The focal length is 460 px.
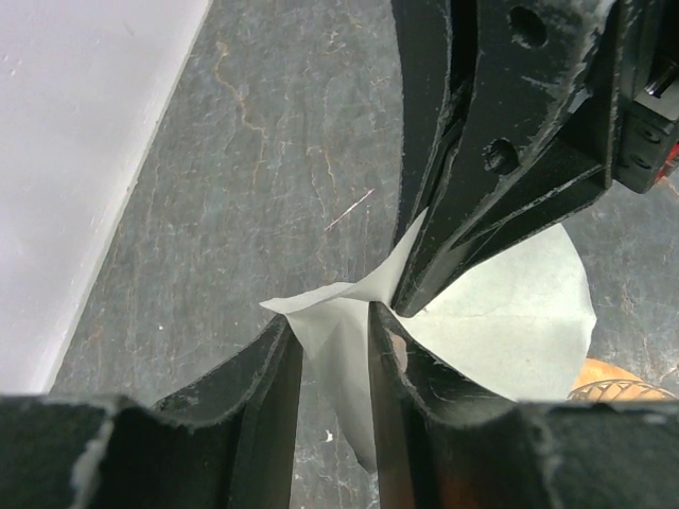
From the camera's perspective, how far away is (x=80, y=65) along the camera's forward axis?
1.808 feet

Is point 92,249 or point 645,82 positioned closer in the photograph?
point 645,82

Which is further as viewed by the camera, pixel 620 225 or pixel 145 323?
pixel 145 323

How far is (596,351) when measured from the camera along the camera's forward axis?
37.9cm

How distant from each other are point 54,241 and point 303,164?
0.32 m

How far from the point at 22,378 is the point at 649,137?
64.1 cm

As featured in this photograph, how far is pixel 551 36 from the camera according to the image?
2.94 inches

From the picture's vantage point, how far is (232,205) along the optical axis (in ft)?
1.80

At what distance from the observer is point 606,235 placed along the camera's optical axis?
0.41 metres

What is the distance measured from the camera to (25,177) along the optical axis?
51.0 centimetres

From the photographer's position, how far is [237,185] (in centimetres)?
55.9

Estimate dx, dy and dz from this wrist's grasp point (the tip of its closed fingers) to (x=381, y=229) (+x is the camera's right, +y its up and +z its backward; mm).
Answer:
(45, 45, -329)

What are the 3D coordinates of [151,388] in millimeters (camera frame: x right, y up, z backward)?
(-205, -146, -496)

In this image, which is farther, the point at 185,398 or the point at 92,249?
the point at 92,249

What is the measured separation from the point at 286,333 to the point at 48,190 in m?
0.54

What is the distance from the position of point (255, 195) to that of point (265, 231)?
0.05 meters

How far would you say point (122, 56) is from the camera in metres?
0.60

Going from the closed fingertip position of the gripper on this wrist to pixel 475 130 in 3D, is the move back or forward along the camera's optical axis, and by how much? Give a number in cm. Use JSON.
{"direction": "back", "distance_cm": 4.6}

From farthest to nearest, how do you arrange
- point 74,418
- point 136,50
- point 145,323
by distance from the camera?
point 136,50, point 145,323, point 74,418

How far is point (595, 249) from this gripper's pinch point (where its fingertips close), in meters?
0.35

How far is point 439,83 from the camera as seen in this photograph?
0.10 metres

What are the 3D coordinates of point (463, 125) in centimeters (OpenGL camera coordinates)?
(3.0, 3.1, -11.2)

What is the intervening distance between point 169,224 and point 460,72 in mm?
526

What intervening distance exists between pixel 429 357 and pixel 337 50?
1.854 feet

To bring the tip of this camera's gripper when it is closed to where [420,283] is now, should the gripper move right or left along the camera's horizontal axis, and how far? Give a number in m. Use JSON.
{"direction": "right", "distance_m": 0.027}

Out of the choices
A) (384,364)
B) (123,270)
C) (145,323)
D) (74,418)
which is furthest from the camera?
(123,270)

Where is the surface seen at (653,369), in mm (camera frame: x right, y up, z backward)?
(250, -92, -362)
